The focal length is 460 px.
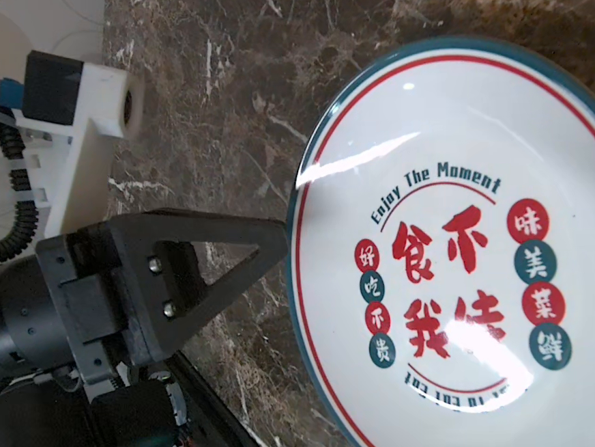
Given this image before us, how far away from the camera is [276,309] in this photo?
1.090ft

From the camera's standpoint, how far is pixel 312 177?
26.0 cm

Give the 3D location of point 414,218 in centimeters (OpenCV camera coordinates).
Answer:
(5.9, -0.2, 22.2)

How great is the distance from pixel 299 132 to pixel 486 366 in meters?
0.176

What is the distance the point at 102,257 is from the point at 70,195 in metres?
0.032

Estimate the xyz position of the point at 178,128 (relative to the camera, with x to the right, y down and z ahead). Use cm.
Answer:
(-9.8, -7.6, 42.6)

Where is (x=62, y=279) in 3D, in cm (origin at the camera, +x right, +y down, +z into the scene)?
(-9.7, 2.3, 21.7)

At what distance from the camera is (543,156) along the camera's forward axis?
0.165 meters

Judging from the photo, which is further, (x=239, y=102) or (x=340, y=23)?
(x=239, y=102)

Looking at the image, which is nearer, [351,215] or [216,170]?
[351,215]

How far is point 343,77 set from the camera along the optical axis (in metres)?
0.266

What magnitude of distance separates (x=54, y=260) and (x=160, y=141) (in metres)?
0.253

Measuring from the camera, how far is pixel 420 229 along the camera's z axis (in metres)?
0.220

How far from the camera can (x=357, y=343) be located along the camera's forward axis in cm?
25.2

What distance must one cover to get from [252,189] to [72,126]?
0.419ft

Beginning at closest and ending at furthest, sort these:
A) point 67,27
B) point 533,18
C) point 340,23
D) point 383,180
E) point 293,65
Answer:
point 533,18
point 383,180
point 340,23
point 293,65
point 67,27

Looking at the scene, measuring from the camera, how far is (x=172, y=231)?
230 mm

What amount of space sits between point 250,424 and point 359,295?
0.173 metres

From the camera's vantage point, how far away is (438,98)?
0.648 feet

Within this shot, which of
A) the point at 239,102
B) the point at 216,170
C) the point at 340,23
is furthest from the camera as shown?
the point at 216,170

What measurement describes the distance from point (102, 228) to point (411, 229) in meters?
0.145

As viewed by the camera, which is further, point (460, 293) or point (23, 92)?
point (23, 92)

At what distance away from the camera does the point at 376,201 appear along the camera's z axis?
0.240 meters
